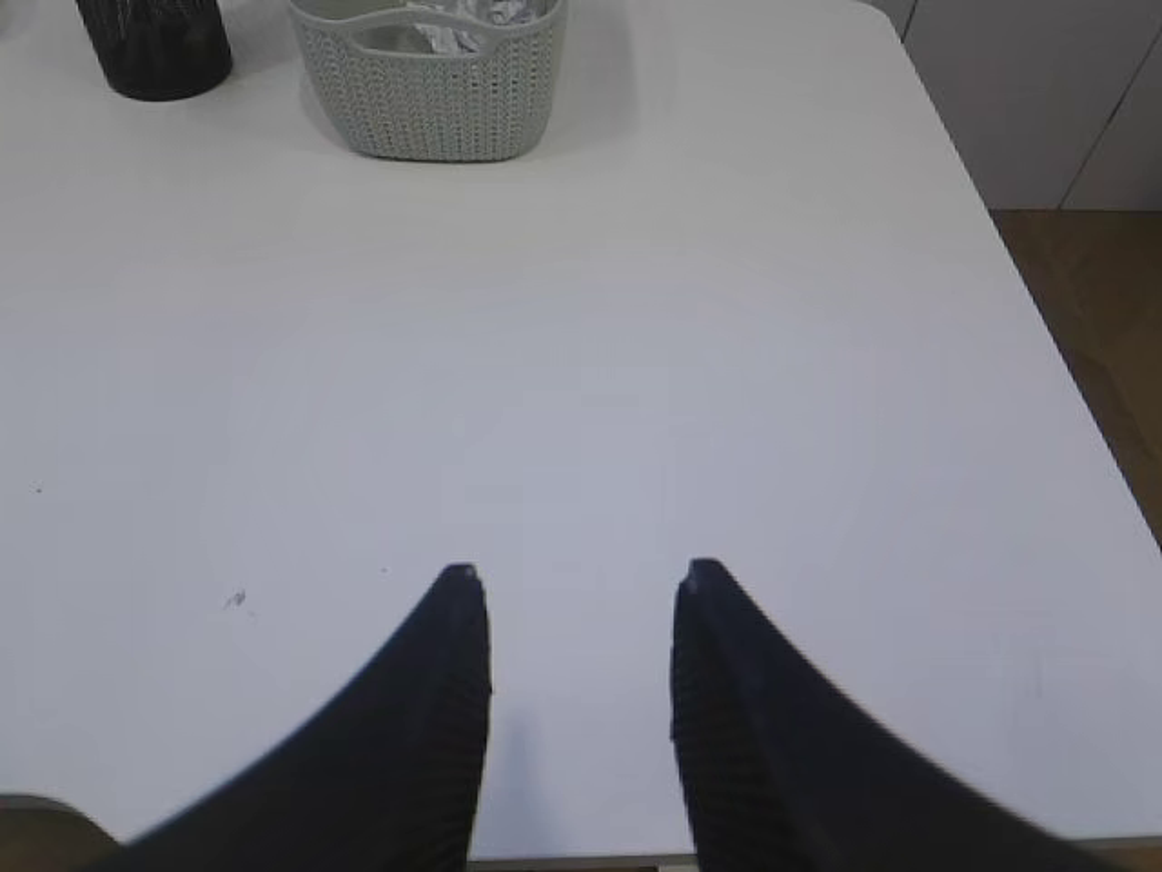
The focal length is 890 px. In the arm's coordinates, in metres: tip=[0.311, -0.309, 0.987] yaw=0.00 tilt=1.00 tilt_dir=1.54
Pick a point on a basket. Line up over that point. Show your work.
Basket: pixel (433, 82)
Spot straight below the gripper: (535, 829)
Offset right in the image ~ -0.061 m
Offset up in the image ~ 0.364 m
Image right, in the arm's axes = (cos(yaw), sin(yaw)) = (cos(0.00), sin(0.00)) = (1.000, 0.000)
Image up, in the arm's axes = (-sin(yaw), cos(yaw)) = (0.000, 1.000)
Move = offset right * image right + offset up * image up = -0.061 * (1.000, 0.000) + 0.364 * (0.000, 1.000) = (-0.061, 0.364) m
Goal = tip + move = (0.311, -0.309) + (-0.061, 0.364) = (0.250, 0.055) m
Distance to move = sqrt((-0.061)**2 + 0.364**2) = 0.369 m
Lined up to begin with (within 0.02 m)? 0.369 >= 0.02, so no
